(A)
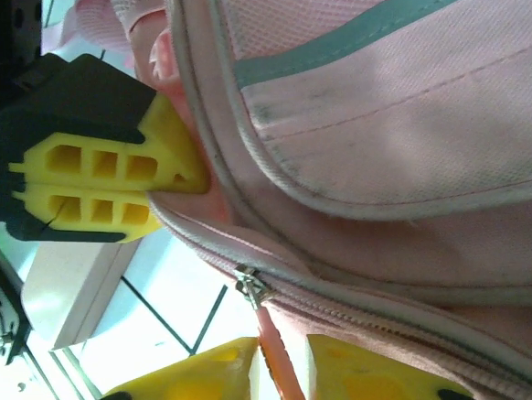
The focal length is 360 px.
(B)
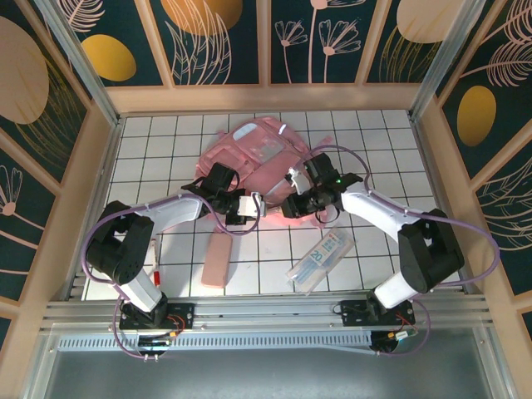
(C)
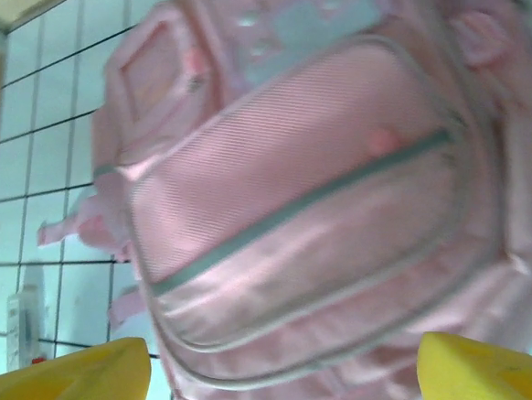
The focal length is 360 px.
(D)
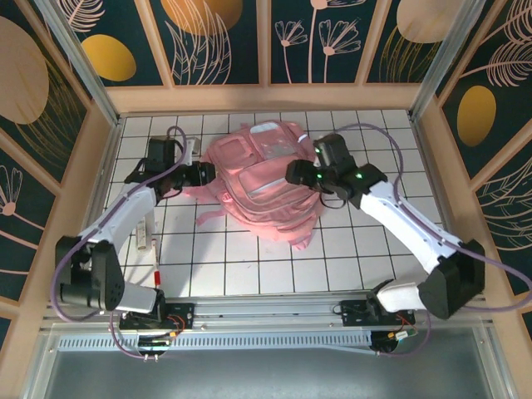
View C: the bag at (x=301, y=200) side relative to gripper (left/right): Right.
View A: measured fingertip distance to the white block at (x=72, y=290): 0.23 m.
